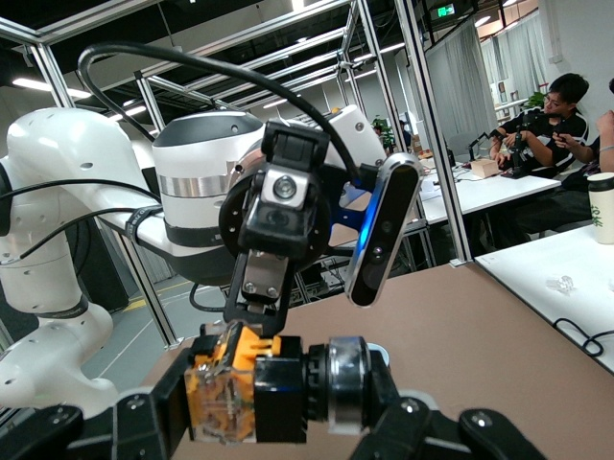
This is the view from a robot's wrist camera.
* **Euclidean distance the spot at pixel 162,409 to the switch located at 231,394 (centimetres):** 2
* **sensor-to-switch located at 231,394 distance (centimetres):** 13
* **depth of the spot at pixel 162,409 (centimetres):** 12
* **measured depth of the spot at pixel 36,172 (centimetres):** 43
